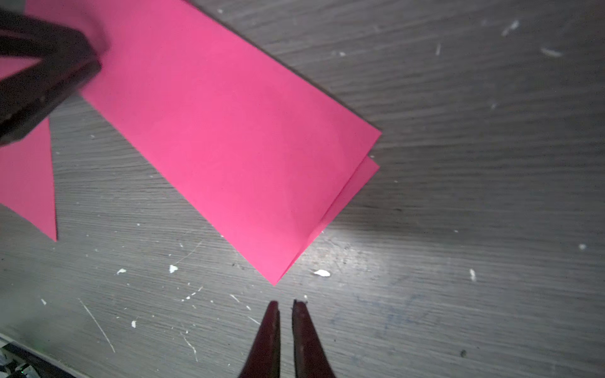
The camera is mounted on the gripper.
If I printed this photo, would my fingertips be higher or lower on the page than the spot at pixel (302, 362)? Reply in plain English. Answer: The fingertips are higher in the photo.
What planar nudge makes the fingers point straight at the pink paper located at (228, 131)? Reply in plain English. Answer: Relative to where the gripper currently aims, the pink paper located at (228, 131) lies 43 millimeters to the left and 59 millimeters up.
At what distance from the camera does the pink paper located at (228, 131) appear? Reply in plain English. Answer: In this image, the depth of the pink paper located at (228, 131) is roughly 138 millimeters.
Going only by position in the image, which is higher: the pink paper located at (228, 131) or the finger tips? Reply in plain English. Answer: In the image, the pink paper located at (228, 131) appears higher than the finger tips.
